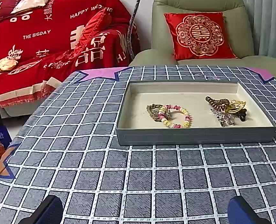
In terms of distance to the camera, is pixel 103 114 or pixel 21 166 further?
pixel 103 114

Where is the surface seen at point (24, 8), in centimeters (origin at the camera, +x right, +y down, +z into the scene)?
(-107.0, -102.6, 148.1)

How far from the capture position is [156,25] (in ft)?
4.467

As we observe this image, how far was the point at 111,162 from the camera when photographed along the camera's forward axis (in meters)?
0.304

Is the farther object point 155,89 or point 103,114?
point 155,89

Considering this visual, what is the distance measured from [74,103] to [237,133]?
0.390 metres

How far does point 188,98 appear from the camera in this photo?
0.465 m

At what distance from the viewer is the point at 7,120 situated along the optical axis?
1.405 m

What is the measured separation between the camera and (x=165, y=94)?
1.629 ft

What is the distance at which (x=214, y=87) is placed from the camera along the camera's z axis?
489 mm

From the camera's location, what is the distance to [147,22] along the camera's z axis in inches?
68.53

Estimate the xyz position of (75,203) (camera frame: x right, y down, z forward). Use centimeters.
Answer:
(-8.7, 12.2, 24.0)

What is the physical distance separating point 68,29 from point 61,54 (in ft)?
1.064

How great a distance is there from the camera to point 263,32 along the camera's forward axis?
1.218 m

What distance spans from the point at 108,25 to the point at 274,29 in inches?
46.71

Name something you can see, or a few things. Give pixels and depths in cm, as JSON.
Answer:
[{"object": "grey tray", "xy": [195, 138], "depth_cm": 31.9}, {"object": "red-covered sofa", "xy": [39, 38], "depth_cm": 160.3}, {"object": "red cushion", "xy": [198, 35], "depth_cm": 116.2}, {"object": "checked tablecloth", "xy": [159, 187], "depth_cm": 25.7}, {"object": "green armchair", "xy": [203, 0], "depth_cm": 127.0}]

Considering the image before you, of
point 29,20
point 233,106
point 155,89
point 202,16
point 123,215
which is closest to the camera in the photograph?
point 123,215

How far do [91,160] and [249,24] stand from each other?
1.561 m
